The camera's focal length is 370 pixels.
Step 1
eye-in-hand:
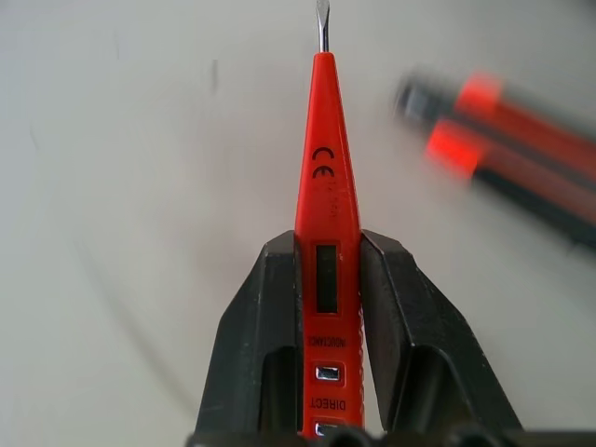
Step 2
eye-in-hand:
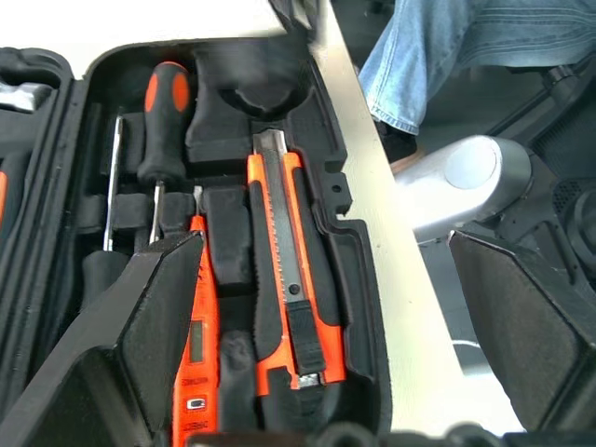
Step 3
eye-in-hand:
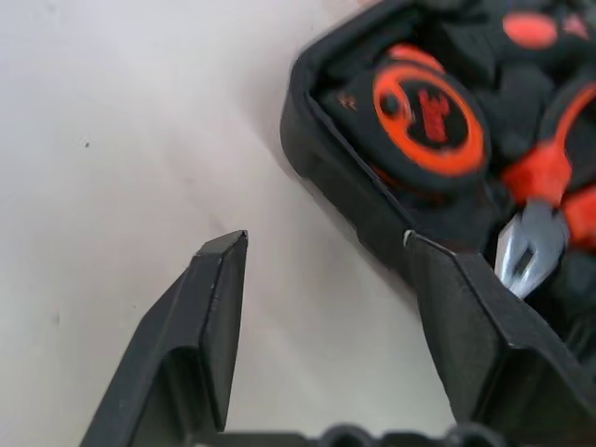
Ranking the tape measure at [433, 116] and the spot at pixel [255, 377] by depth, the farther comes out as the tape measure at [433, 116].
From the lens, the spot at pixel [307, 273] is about 126 millimeters away.
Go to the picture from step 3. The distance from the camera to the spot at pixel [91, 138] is 126 millimeters.
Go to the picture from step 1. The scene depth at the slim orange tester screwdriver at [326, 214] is 91 millimeters.
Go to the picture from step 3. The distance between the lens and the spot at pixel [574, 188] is 150 millimeters.
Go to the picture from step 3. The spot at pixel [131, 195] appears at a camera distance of 123 millimeters.
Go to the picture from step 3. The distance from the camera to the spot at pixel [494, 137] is 147 millimeters.
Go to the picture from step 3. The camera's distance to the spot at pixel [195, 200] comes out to 127 millimeters.
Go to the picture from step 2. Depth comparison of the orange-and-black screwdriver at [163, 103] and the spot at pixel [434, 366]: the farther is the orange-and-black screwdriver at [163, 103].
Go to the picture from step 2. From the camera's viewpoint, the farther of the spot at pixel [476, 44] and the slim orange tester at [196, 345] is the spot at pixel [476, 44].
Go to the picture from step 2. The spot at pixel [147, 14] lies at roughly 291 millimeters from the camera.
